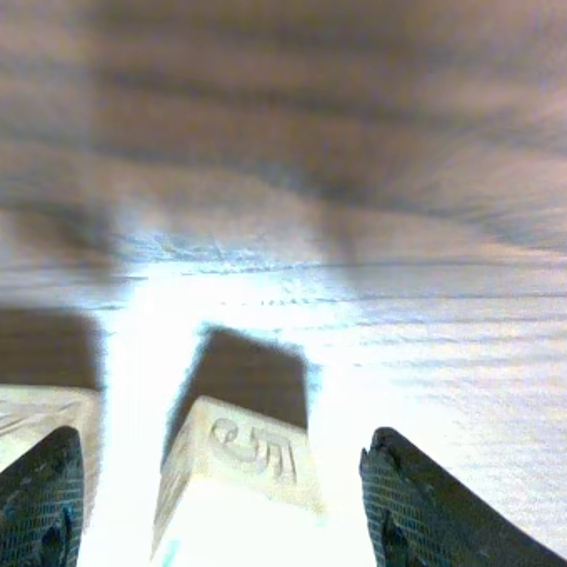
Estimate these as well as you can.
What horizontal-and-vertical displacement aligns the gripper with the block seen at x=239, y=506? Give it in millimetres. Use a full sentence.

You point straight at the block seen at x=239, y=506 after moving 5 mm right and 12 mm down.

